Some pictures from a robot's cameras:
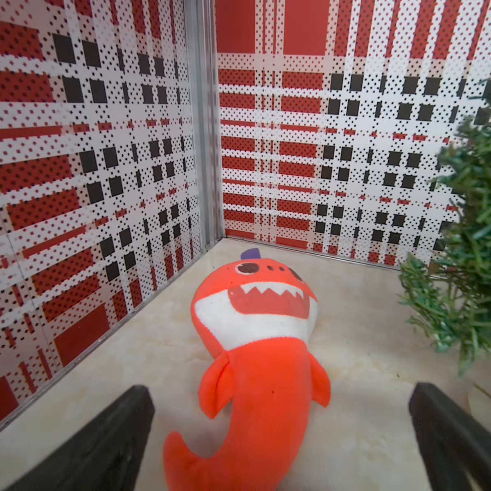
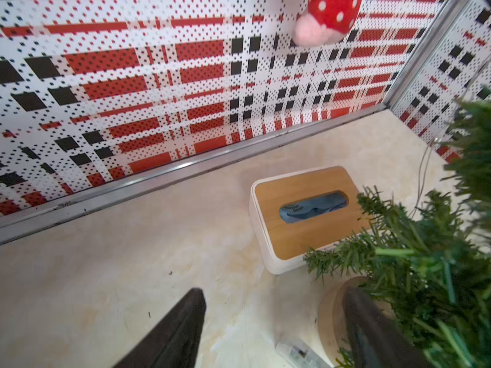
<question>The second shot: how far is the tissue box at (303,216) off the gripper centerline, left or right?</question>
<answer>4.5 cm to the right</answer>
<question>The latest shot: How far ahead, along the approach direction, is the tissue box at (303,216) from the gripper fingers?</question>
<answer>18.6 cm</answer>
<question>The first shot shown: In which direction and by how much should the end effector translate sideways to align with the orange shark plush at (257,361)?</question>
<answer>1.7 cm to the left</answer>
